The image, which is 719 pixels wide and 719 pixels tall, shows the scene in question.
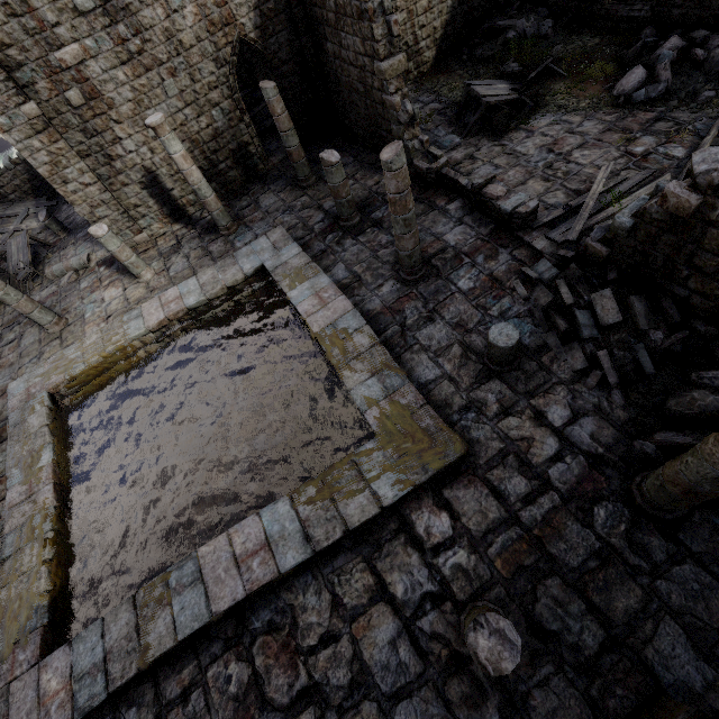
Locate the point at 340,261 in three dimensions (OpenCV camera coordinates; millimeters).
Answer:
(-559, -2965, 10844)

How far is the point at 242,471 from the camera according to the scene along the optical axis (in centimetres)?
820

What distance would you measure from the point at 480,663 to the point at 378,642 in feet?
8.85

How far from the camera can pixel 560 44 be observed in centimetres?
1396

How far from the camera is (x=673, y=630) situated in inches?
195

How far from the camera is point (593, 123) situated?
444 inches

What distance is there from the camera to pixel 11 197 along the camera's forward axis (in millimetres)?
19141

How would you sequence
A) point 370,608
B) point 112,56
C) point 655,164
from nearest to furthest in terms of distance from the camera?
point 370,608 < point 655,164 < point 112,56

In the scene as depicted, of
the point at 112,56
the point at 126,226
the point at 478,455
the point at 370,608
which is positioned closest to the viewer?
the point at 370,608

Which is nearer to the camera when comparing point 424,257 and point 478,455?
point 478,455

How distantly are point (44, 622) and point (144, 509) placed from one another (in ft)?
8.00

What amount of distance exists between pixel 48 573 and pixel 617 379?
1226 centimetres

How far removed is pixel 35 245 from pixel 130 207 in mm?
6973

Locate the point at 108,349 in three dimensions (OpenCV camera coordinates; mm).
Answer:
(-7606, -289, 10891)

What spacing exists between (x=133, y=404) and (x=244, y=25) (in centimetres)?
1295

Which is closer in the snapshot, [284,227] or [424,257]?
[424,257]

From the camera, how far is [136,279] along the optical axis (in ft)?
43.0

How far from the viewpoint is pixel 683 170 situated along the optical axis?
917cm

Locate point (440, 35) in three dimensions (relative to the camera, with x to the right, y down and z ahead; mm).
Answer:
(3501, -13932, 15453)

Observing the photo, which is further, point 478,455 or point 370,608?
point 478,455

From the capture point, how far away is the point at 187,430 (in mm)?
9289

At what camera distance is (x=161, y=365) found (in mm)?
10812

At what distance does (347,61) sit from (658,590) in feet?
49.8
